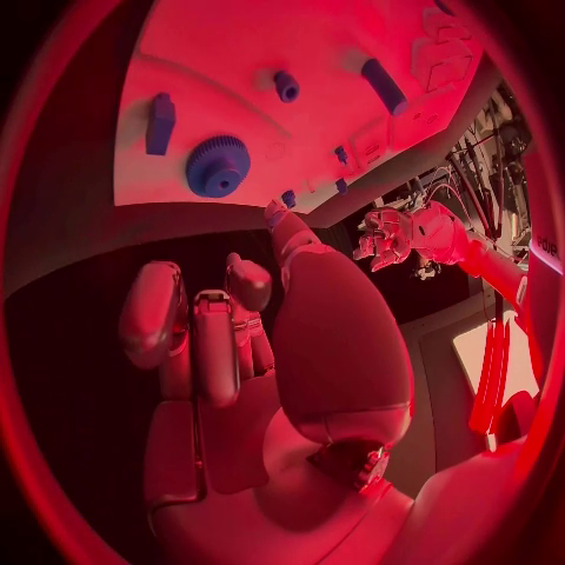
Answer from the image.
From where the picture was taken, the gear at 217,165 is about 109 mm away.
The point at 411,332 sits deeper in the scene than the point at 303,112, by 1945 mm.
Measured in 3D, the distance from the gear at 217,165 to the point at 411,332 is 3091 mm.
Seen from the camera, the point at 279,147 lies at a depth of 145 mm.
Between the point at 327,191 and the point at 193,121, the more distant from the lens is the point at 327,191.
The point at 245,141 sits 119 mm from the camera.
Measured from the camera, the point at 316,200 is 335 mm away.
